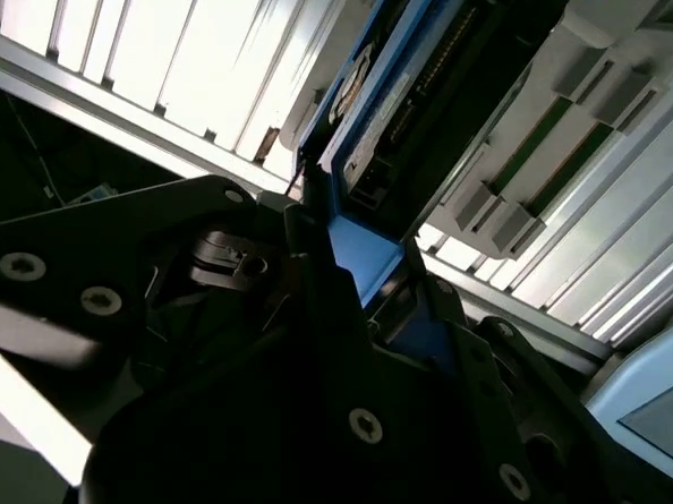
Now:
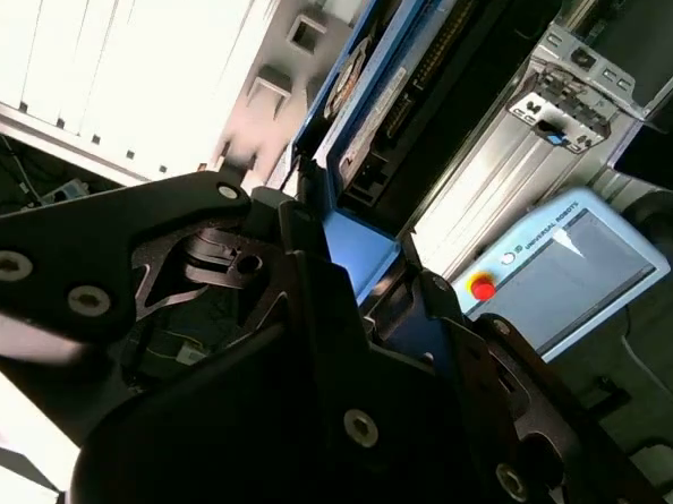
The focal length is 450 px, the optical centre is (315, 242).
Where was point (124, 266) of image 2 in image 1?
on the gripper
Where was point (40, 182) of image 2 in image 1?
[66, 187]
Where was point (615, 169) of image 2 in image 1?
out of view
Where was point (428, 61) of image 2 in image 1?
moved
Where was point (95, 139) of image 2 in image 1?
[108, 85]
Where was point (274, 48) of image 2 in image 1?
out of view
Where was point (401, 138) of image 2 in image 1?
moved
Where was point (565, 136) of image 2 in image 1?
out of view
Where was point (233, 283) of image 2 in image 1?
on the gripper
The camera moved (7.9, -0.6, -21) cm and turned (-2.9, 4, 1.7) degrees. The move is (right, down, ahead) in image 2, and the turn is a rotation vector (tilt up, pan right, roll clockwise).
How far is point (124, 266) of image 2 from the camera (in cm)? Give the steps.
Same point in image 1: it moves with the camera, so can't triangulate
Depth ≈ 7.6 cm
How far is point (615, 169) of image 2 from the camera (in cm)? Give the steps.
Same point in image 1: out of view, so can't triangulate
Depth ≈ 53.8 cm
